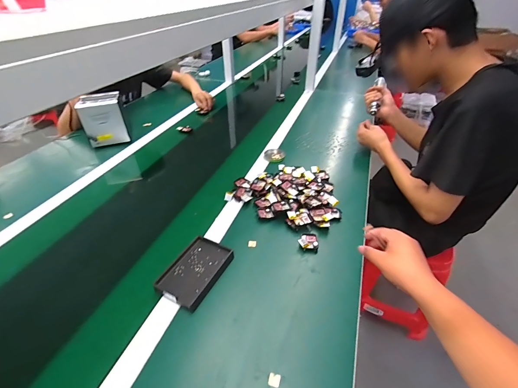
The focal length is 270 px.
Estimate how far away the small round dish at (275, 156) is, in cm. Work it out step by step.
Opposite edges: (263, 155), (285, 155)
Physical size ≈ 6.8 cm
Apparent size = 285 − 263 = 22 px
Distance = focal length × physical size ÷ apparent size = 270 × 6.8 ÷ 22 = 83.5 cm
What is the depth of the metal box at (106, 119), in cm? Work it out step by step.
Opposite edges: (95, 94), (108, 145)
Physical size ≈ 18.4 cm
Apparent size = √((108 − 95)² + (145 − 94)²) = 53 px
Distance = focal length × physical size ÷ apparent size = 270 × 18.4 ÷ 53 = 93.7 cm
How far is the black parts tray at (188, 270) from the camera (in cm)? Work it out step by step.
Opposite edges: (215, 242), (171, 300)
Physical size ≈ 14.1 cm
Apparent size = √((215 − 171)² + (300 − 242)²) = 73 px
Distance = focal length × physical size ÷ apparent size = 270 × 14.1 ÷ 73 = 52.2 cm
